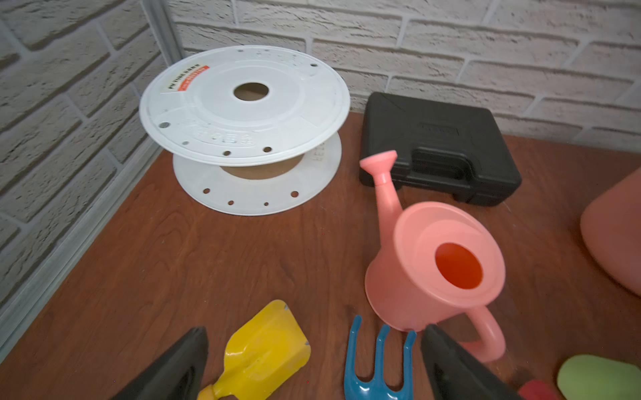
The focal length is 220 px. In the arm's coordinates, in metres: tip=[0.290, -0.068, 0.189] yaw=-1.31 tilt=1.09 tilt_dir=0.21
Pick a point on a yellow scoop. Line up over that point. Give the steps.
Yellow scoop: pixel (268, 350)
Spot straight below the gripper: (301, 356)
Gap right in the image ≈ -0.036 m
Gap up in the image ≈ 0.005 m
Image right, in the arm's axes = (cos(yaw), sin(yaw)) = (cos(-1.31), sin(-1.31)) = (0.258, -0.966)
Image up, in the arm's axes = (-sin(yaw), cos(yaw)) = (0.966, 0.258)
Move = gap right × image right + gap up × image up = -0.036 × (0.258, -0.966) + 0.005 × (0.966, 0.258) = (-0.004, 0.036) m
New position = tip + move = (0.290, -0.068) + (-0.004, 0.036) = (0.286, -0.032) m
Length of the move = √((-0.004)² + 0.036²) = 0.036 m
Lined up before moving (within 0.02 m)? 0.036 ≥ 0.02, so no
